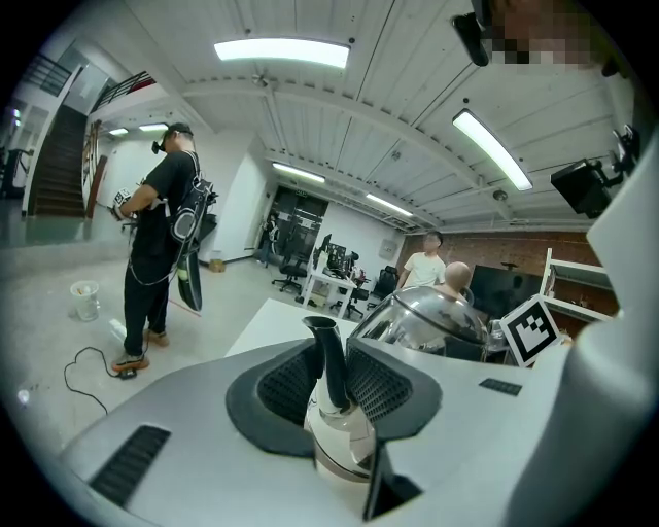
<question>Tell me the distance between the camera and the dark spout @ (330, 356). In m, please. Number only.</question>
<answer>0.10</answer>
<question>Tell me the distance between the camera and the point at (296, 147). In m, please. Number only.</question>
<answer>2.84</answer>
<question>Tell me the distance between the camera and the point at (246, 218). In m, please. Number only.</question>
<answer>3.61</answer>
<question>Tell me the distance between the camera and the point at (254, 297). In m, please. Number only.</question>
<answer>2.32</answer>
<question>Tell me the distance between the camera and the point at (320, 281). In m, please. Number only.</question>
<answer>2.98</answer>
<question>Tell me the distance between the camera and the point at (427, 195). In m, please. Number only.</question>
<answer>2.91</answer>
